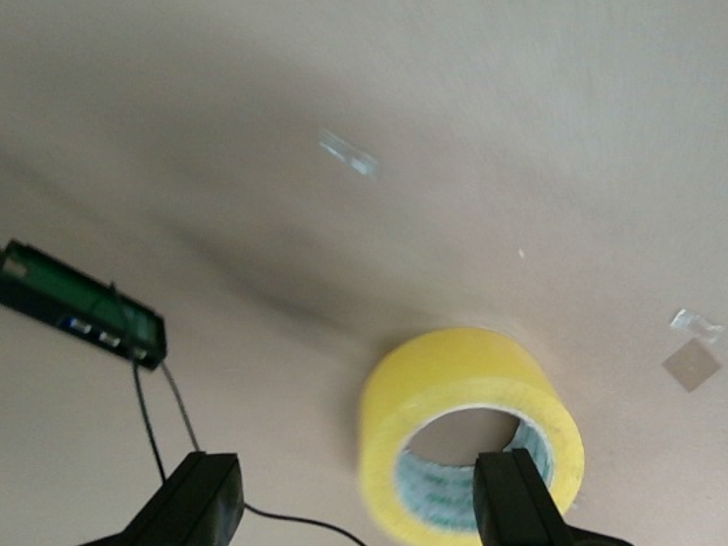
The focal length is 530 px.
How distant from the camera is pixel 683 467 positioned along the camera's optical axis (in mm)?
316

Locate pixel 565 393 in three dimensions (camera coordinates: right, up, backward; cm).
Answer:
(11.4, -6.8, -29.4)

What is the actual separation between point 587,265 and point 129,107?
23.0 cm

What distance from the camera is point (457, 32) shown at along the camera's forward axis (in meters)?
0.228

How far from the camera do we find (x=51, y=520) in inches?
12.60

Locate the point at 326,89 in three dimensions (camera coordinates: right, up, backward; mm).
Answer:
(-16, 81, -236)

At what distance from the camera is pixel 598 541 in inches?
3.77

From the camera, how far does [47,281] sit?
22.6 centimetres

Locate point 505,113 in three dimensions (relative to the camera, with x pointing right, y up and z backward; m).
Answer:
(0.065, 0.073, -0.240)

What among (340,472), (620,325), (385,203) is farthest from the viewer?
(340,472)

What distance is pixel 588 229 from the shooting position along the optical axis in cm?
26.1

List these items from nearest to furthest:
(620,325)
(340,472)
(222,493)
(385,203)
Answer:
1. (222,493)
2. (385,203)
3. (620,325)
4. (340,472)

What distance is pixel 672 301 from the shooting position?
275mm

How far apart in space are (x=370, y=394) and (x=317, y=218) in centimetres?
9.4

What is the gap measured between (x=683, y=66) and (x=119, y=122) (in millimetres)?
255

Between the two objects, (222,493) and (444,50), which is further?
(444,50)

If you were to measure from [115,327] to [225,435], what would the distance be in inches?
3.82

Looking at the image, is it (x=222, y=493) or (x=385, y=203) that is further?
(x=385, y=203)

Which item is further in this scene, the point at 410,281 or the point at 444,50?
the point at 410,281

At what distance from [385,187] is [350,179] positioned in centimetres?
1.7

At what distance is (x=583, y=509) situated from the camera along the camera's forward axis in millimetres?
325

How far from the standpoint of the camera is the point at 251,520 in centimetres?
32.3
